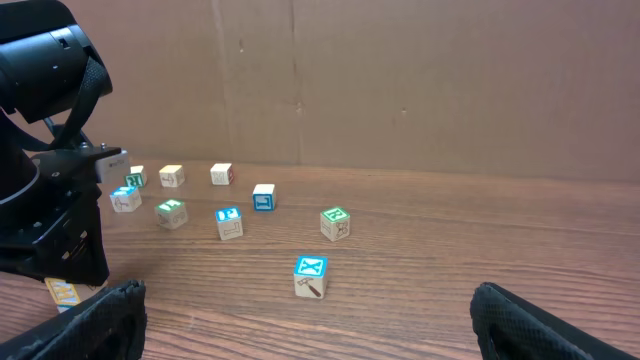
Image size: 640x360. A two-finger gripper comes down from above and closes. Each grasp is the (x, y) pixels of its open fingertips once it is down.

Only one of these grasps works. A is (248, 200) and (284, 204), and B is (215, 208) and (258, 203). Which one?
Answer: A

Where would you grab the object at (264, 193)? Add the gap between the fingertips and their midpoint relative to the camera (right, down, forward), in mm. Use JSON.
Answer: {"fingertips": [[243, 205], [286, 200]], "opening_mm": 65, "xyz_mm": [-80, 38, 503]}

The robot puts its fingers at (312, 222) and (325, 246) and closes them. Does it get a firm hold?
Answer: No

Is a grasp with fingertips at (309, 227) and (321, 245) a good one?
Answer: No

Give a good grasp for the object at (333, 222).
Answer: [[313, 229], [356, 229]]

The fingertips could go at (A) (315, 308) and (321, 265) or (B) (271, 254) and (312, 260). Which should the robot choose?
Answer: A

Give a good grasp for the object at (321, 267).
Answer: [[287, 280], [337, 287]]

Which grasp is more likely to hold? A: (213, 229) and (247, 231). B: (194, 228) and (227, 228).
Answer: A

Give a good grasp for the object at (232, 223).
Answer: [[210, 232], [249, 224]]

